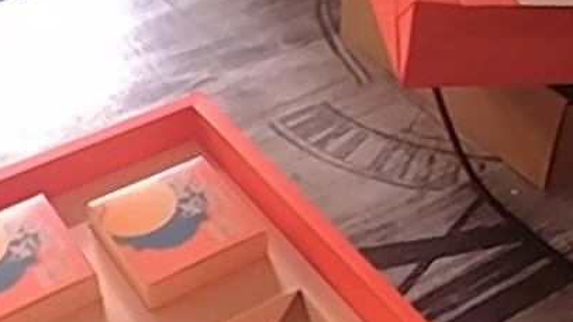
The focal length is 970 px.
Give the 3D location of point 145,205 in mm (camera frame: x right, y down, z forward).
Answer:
(-92, 29, 637)

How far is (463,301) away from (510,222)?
0.267 ft

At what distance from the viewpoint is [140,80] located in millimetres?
821

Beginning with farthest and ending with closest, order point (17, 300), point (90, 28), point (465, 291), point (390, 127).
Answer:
point (90, 28) → point (390, 127) → point (465, 291) → point (17, 300)

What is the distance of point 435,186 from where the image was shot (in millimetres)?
729

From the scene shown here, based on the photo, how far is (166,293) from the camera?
590 millimetres

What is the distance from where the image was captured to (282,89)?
2.691ft

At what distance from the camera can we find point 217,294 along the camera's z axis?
61.6 cm

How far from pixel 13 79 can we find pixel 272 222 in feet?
1.03

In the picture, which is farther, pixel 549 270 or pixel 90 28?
pixel 90 28

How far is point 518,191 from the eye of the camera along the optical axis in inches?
28.72

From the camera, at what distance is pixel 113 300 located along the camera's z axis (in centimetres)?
60.7

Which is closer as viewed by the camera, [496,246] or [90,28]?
[496,246]

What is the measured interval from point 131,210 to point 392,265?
0.592 feet

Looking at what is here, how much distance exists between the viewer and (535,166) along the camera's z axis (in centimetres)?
72.7

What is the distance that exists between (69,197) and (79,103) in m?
0.17

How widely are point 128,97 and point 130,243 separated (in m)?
0.22

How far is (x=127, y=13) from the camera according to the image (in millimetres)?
882

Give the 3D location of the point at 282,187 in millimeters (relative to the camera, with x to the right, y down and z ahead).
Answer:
(-3, 17, 641)

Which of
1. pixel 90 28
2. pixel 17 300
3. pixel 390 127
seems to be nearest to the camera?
pixel 17 300

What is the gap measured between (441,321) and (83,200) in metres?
0.25

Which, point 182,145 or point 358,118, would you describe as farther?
point 358,118

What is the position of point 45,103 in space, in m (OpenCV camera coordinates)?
(-0.201, -0.048, 0.808)
